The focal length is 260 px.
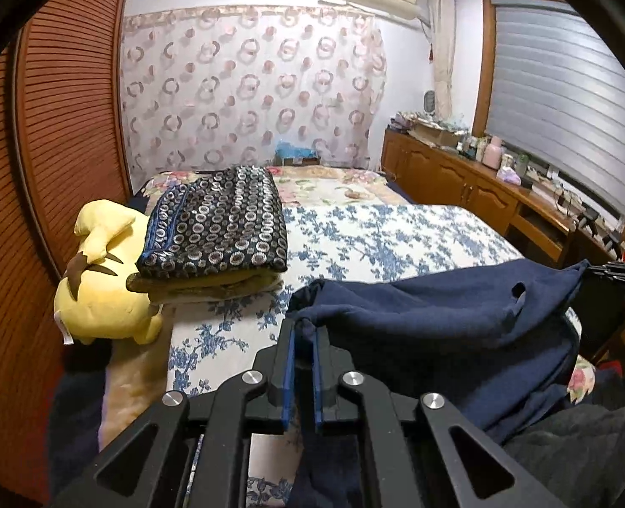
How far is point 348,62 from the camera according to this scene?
69.93 inches

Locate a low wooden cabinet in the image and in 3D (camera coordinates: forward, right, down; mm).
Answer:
(451, 179), at (1580, 970, -523)

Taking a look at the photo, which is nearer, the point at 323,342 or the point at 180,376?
the point at 323,342

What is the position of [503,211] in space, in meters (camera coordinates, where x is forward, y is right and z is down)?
(1.199, 1.105, -0.258)

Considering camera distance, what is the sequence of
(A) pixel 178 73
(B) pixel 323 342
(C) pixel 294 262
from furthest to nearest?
(A) pixel 178 73 → (C) pixel 294 262 → (B) pixel 323 342

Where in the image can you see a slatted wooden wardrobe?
(60, 129)

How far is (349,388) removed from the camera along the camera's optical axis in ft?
0.23

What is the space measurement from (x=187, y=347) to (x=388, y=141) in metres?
2.48

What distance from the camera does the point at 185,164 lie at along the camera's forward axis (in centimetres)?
193.0

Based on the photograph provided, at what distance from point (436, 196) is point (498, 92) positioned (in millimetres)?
1095

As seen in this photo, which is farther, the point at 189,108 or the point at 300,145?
the point at 300,145

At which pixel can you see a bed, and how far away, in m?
[397, 238], 0.462 m

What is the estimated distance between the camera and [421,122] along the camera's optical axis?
1716 mm

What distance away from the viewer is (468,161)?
1.52 m

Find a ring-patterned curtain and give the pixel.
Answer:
(249,91)

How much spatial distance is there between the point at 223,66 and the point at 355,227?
6.424 ft

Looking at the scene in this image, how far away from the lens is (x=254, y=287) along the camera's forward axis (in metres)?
0.31

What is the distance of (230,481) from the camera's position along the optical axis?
3.7 cm

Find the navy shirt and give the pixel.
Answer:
(439, 318)

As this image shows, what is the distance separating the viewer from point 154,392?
1.272ft

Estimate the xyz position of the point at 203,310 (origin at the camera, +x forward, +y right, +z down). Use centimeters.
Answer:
(29.0, -13.1, 6.7)

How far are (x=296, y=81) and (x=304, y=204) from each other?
1352 mm
